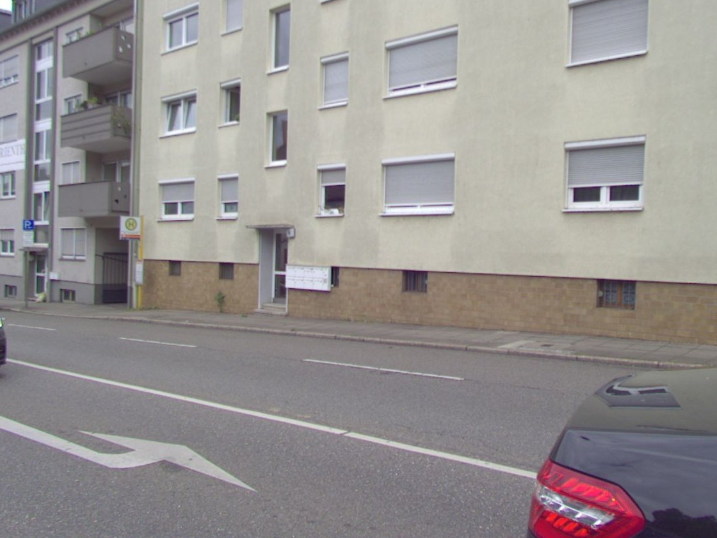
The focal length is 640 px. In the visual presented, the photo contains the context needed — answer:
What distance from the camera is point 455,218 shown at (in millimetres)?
14682

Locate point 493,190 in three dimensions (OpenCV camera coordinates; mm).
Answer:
(3006, -1686, 14018)

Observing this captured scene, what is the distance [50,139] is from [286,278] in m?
16.5

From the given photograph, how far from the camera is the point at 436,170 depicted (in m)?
15.2

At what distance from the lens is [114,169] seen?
1093 inches

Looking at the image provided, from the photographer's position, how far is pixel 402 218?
15.7 meters

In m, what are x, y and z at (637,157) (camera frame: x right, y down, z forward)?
(5.41, -2.11, 12.09)

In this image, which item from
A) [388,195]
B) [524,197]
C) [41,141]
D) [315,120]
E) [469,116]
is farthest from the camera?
[41,141]

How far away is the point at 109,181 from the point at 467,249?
18.9 metres

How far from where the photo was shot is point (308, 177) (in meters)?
17.9

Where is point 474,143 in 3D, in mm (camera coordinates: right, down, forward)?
(2637, -2765, 14351)

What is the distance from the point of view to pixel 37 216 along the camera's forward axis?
30.8 metres

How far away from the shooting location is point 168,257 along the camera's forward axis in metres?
22.5

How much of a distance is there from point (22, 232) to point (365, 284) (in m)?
21.5

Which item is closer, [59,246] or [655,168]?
[655,168]

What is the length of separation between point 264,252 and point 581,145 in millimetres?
10138

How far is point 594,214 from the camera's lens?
12.5 metres

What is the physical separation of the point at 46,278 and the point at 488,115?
77.6ft

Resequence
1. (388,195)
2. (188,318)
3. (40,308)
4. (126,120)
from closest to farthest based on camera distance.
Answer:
(388,195)
(188,318)
(126,120)
(40,308)

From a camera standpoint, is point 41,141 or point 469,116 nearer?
point 469,116

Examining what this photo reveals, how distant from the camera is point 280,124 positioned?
2049 cm

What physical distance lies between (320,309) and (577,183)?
25.5 feet

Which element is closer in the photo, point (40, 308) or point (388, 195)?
point (388, 195)
